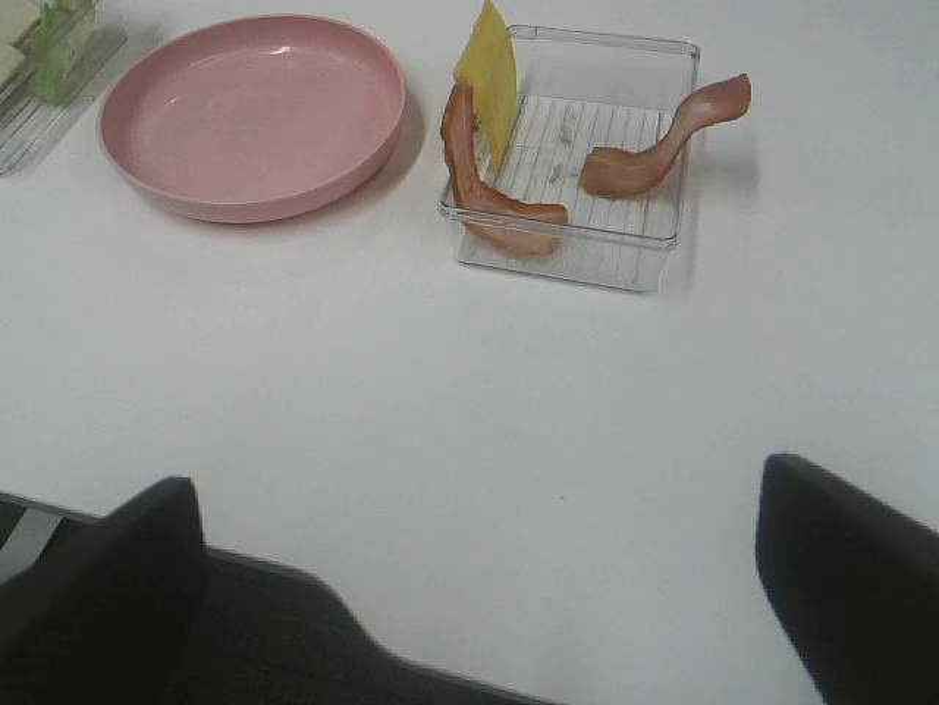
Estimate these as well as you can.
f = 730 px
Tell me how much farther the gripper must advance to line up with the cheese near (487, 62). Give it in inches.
14.9
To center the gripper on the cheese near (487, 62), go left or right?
right
